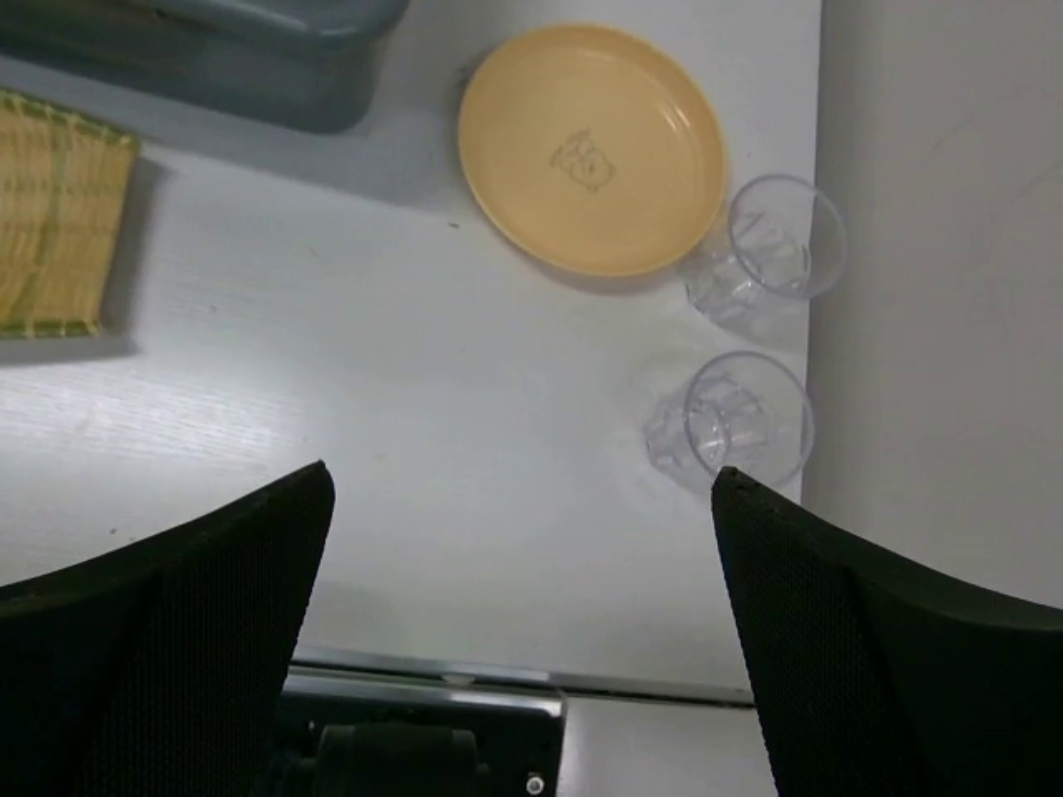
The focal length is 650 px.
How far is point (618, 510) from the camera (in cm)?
44.3
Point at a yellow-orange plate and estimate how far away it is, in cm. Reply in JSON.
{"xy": [592, 141], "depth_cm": 48.9}
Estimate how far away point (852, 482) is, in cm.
45.7
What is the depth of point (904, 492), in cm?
41.0
